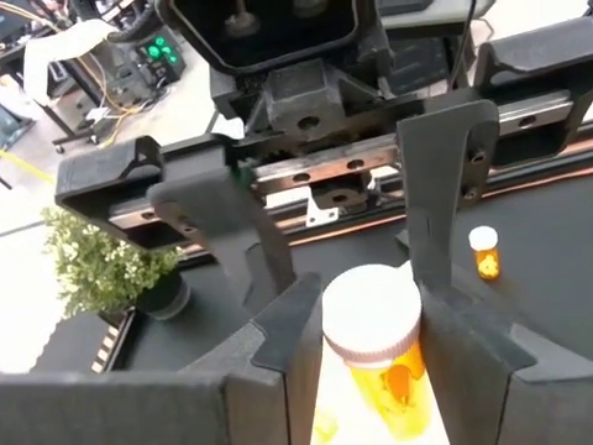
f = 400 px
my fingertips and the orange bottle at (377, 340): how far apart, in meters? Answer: Looks like 0.021 m.
